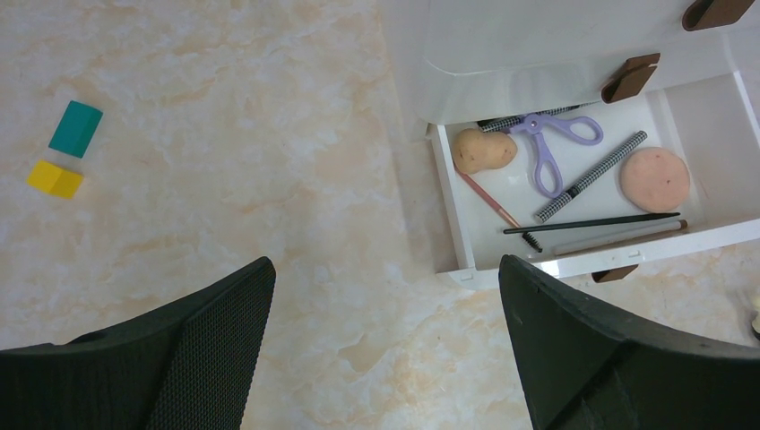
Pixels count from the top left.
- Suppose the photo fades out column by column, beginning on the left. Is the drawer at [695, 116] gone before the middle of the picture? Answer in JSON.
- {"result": "no"}
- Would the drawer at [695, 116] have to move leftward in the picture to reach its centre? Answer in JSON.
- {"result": "yes"}
